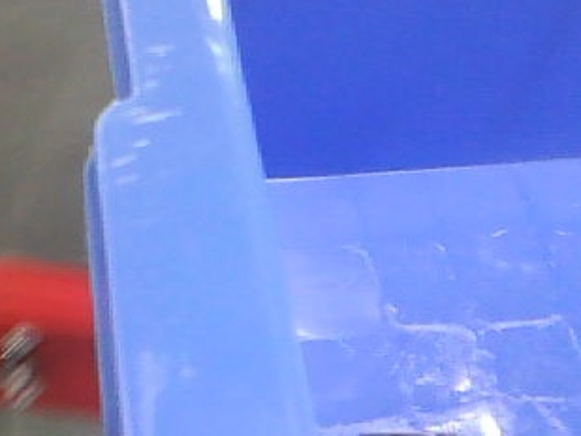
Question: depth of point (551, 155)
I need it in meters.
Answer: around 0.319 meters

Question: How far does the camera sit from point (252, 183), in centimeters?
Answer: around 11.0 centimeters

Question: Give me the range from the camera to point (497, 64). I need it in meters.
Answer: around 0.285 meters

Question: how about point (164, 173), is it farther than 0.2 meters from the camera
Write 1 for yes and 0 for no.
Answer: 0

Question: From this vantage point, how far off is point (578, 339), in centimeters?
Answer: around 30.9 centimeters

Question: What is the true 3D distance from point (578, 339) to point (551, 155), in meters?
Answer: around 0.061 meters

